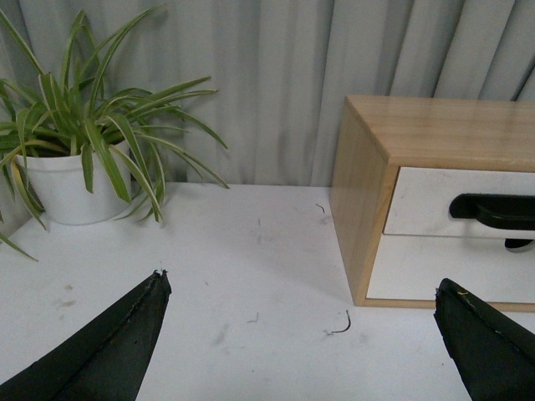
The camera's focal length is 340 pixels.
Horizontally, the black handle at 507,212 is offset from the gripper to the right.
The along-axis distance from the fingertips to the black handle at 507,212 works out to 20.0 centimeters.
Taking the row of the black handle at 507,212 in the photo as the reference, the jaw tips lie below it.
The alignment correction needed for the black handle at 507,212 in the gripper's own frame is 22.8 centimeters to the right and 9.9 centimeters down.
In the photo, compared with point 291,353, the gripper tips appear higher.
